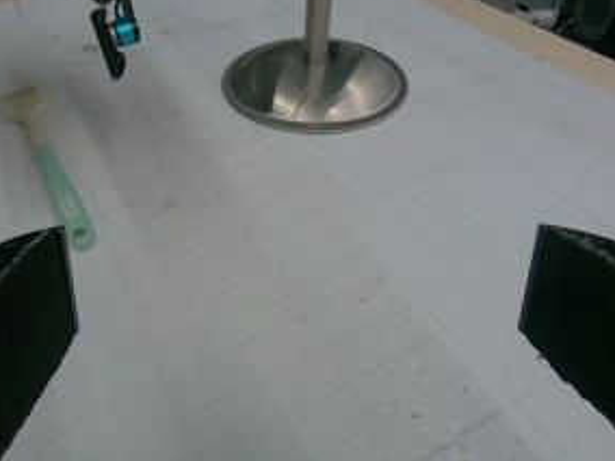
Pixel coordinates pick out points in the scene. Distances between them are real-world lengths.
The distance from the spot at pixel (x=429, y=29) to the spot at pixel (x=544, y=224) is 10.0 inches.
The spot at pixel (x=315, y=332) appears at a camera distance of 8.9 inches.
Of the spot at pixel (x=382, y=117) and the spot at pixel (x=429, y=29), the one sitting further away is the spot at pixel (x=429, y=29).
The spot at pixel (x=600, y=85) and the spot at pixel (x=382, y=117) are 7.2 inches apart.
